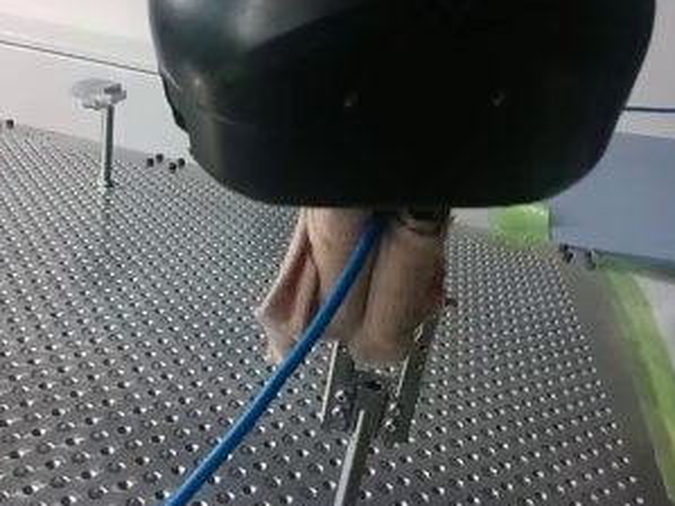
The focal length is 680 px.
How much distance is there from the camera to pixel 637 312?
2.284 feet

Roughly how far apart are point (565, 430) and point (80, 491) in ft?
1.022

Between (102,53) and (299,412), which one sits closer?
(299,412)

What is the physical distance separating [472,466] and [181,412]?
17.8cm

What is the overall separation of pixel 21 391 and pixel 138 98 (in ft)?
3.356

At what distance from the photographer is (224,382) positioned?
44.7 centimetres

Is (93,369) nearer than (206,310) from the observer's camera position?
Yes

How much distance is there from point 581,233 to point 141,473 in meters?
0.696

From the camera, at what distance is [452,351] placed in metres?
0.547

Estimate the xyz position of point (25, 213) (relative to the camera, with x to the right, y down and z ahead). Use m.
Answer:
(-0.296, -0.037, 0.649)

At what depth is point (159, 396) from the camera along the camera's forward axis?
41.9cm

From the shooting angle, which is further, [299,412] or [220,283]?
[220,283]

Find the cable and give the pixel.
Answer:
(290, 362)

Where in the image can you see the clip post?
(366,405)

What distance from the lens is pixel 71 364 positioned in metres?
0.433

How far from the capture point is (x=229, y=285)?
1.918 feet

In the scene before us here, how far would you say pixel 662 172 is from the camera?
112.0 centimetres

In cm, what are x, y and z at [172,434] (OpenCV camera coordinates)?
(-9.4, 10.4, 38.8)

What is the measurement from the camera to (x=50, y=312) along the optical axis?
0.488 m
